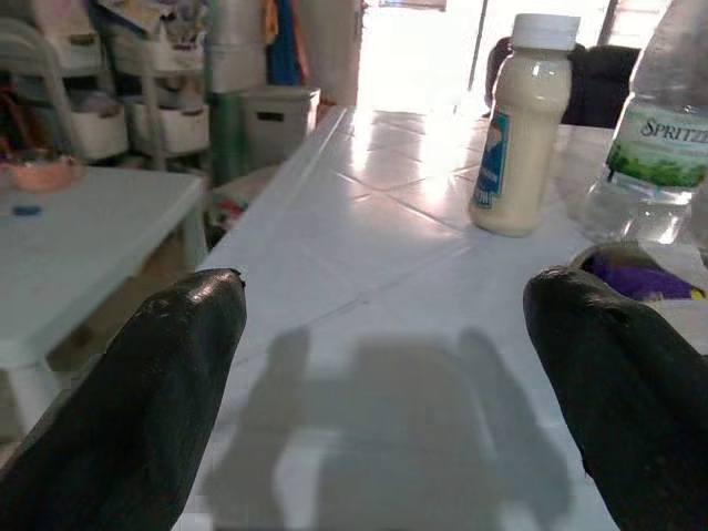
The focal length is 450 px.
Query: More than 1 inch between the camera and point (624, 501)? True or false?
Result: true
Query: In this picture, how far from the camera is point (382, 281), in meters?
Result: 0.262 meters.
